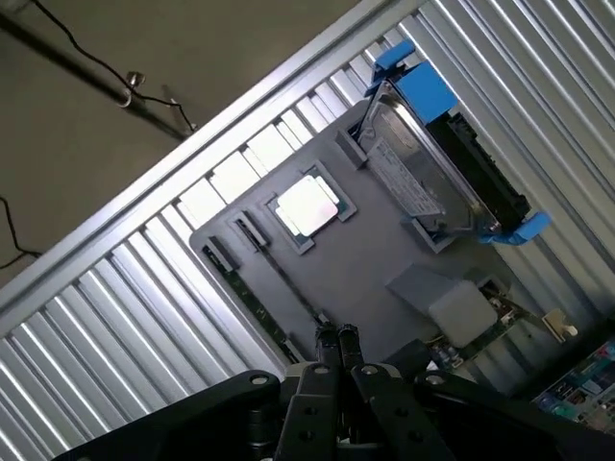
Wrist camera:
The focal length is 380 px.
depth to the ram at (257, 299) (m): 0.336
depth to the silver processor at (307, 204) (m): 0.322
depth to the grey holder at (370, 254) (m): 0.335
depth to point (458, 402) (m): 0.094
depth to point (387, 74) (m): 0.188
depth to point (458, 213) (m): 0.211
